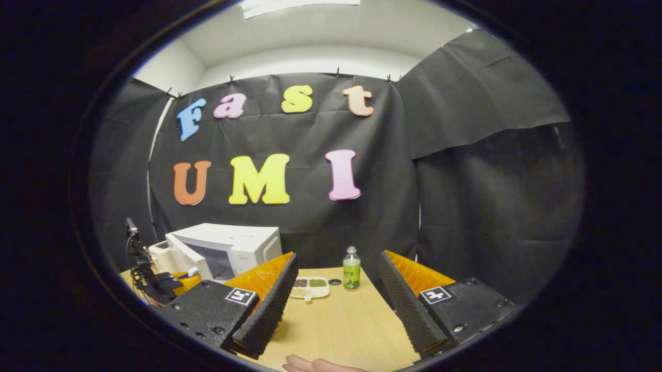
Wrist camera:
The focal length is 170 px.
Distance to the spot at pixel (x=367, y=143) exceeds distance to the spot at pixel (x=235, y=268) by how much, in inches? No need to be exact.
20

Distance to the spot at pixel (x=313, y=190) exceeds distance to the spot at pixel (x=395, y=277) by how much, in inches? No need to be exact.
30

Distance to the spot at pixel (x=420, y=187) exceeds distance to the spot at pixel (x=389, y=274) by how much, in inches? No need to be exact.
30

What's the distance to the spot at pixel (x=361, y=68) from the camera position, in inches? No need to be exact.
39

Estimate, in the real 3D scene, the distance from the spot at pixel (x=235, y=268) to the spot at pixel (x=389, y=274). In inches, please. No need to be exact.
19

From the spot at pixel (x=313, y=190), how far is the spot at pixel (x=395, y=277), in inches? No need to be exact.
31

